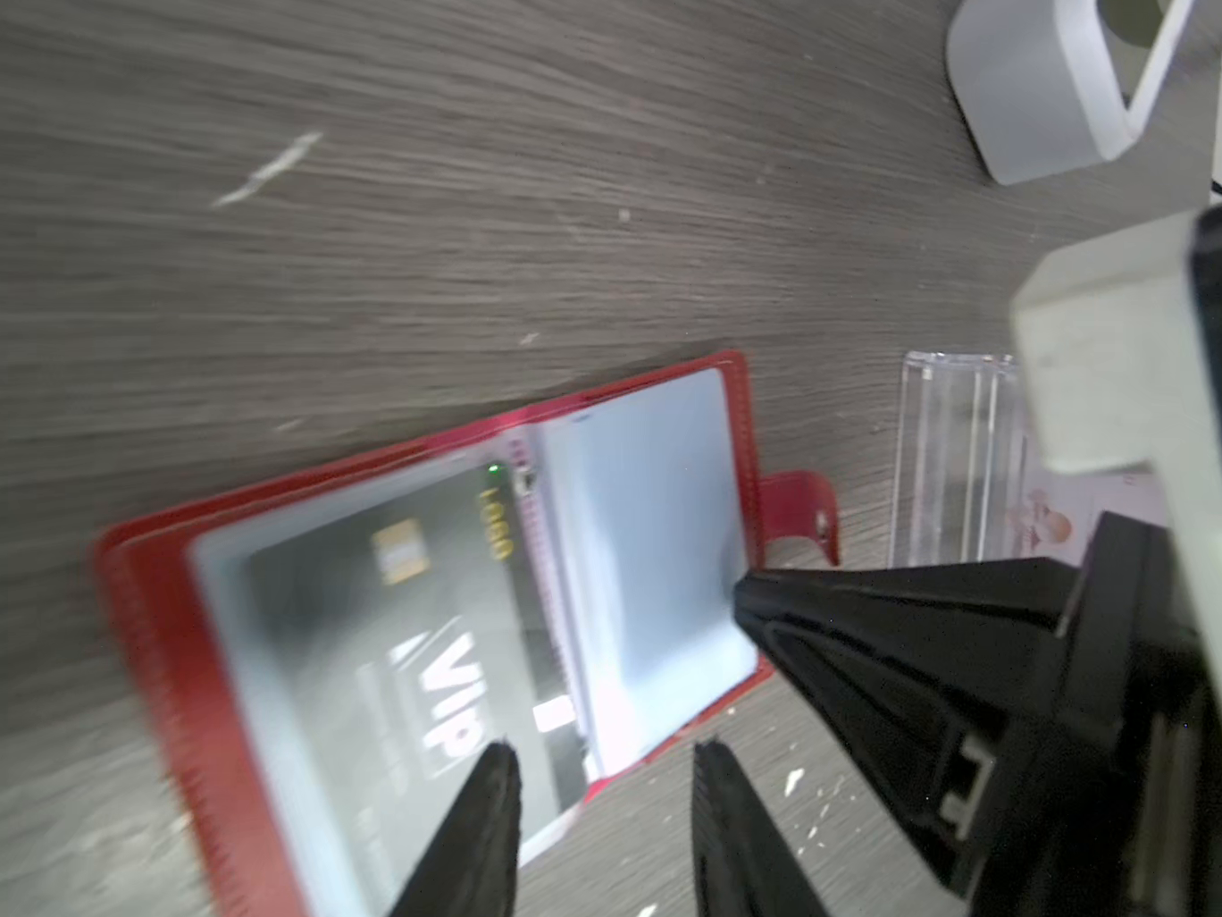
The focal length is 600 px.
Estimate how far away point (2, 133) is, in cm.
9.1
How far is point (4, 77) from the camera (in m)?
0.090
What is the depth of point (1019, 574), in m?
0.132
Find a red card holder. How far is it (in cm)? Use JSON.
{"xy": [158, 605], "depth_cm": 10.5}
